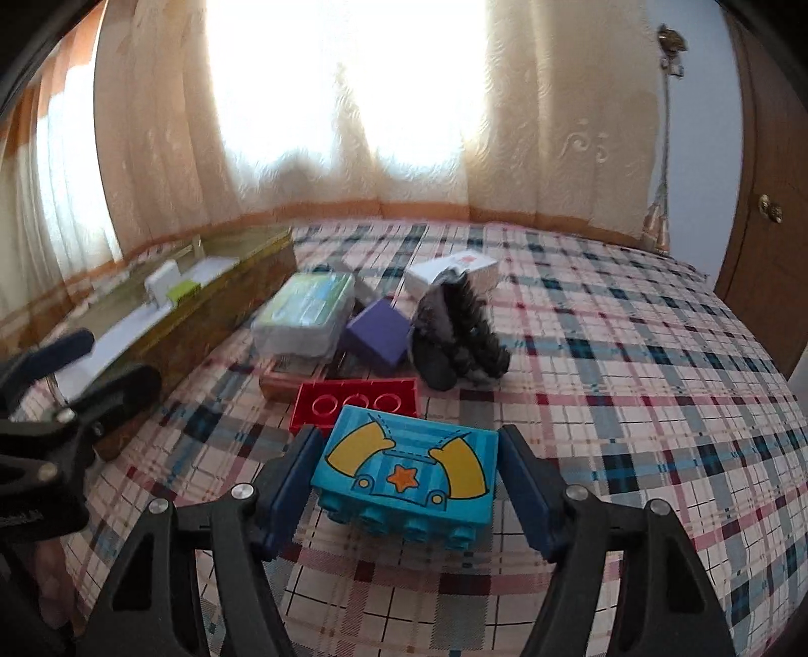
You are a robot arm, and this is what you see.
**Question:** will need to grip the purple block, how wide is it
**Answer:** 3.9 centimeters.

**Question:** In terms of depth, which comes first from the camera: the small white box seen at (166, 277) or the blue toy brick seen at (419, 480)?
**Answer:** The blue toy brick.

